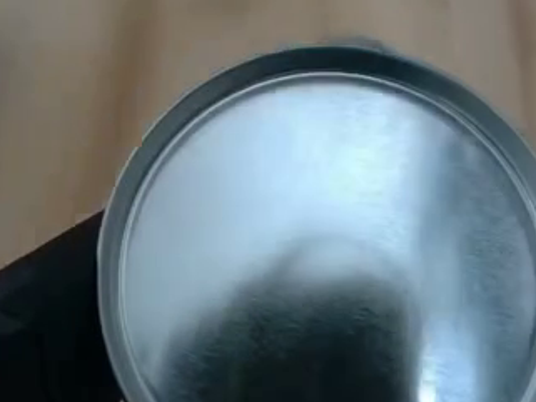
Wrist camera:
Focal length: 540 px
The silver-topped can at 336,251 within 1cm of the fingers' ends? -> no
